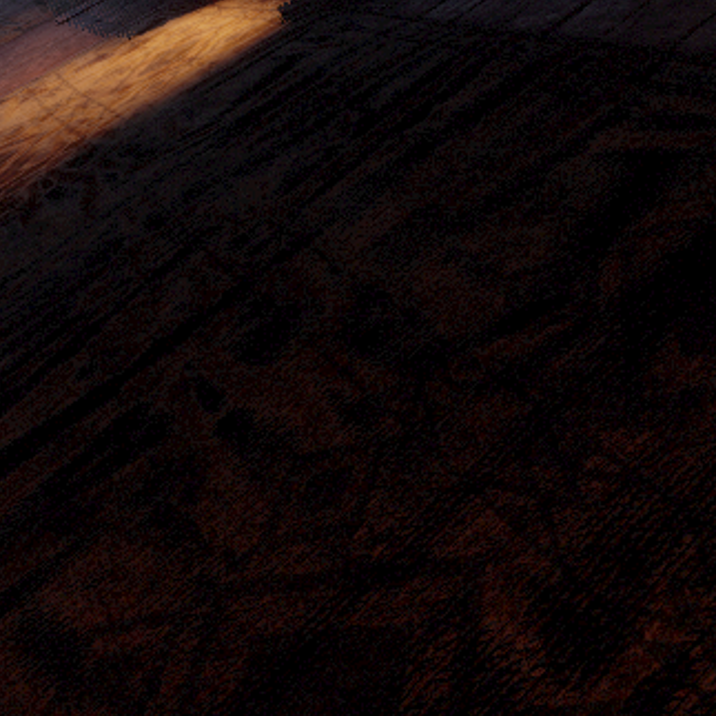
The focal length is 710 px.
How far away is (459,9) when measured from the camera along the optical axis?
111 inches

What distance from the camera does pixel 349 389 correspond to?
1.58 metres

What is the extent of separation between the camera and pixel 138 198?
2580 millimetres

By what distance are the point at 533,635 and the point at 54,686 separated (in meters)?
0.84

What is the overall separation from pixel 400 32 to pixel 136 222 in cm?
136

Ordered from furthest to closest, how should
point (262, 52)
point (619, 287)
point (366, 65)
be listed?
point (262, 52) → point (366, 65) → point (619, 287)

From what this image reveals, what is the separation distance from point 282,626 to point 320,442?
355mm

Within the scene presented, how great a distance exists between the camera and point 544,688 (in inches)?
43.5

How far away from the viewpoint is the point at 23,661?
1428mm

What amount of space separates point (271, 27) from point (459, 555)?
9.84 ft

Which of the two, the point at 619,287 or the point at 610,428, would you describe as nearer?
the point at 610,428

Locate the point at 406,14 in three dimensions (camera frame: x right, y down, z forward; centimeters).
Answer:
(22, -157, 300)

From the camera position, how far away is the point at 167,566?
145 cm

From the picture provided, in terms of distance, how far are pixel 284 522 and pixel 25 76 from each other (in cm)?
447

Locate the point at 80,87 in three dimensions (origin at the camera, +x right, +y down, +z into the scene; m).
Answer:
(-1.60, -1.56, 3.83)

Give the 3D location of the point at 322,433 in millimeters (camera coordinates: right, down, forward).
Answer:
(-75, 142, 1530)

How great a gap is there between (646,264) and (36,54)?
16.6 feet

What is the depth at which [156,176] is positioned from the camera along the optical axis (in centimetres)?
266

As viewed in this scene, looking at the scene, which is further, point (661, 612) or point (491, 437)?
point (491, 437)

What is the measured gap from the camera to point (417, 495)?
4.47ft

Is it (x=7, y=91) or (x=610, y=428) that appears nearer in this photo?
(x=610, y=428)

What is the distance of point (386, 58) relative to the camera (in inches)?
104

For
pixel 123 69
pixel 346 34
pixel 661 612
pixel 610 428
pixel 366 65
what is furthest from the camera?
pixel 123 69
